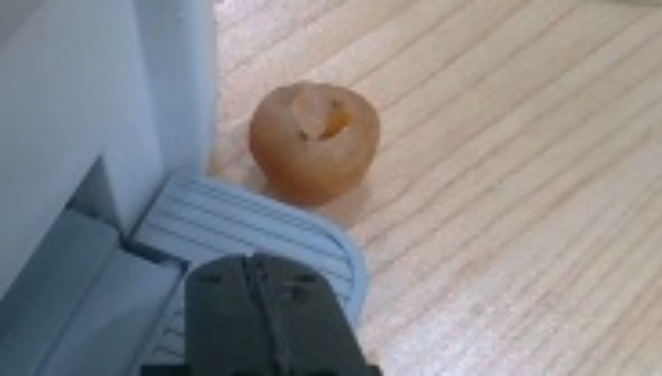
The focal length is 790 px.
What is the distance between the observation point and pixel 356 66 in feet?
0.552

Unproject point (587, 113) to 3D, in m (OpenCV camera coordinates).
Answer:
(0.046, -0.013, 0.161)

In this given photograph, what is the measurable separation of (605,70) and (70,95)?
4.38 inches

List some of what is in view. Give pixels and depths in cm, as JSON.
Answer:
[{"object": "small orange-brown fruit shell", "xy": [316, 142], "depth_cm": 13.6}, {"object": "grey ribbed plastic foot pedal", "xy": [226, 222], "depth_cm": 11.8}, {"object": "light wooden table", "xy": [638, 323], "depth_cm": 13.3}]

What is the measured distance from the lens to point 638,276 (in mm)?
139

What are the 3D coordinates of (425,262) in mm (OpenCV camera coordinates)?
(15, 13, 139)

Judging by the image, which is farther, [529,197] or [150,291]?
[529,197]

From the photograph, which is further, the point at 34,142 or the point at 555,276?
the point at 555,276

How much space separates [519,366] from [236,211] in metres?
0.050

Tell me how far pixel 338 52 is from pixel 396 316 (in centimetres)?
6.3

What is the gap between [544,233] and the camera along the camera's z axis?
0.144 m

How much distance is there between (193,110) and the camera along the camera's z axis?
124mm

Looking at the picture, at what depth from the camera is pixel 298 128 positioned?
0.137 m

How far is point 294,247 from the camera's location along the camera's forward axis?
4.41 inches

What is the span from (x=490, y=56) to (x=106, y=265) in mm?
97

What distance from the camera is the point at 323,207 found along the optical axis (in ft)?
0.474

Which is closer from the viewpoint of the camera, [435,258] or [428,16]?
[435,258]

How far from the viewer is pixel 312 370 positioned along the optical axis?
3.07 inches
